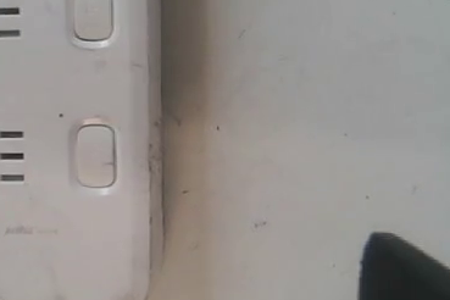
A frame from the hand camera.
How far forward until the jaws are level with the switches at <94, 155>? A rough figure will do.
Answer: ~0.05 meters
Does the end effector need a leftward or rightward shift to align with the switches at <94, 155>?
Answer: left
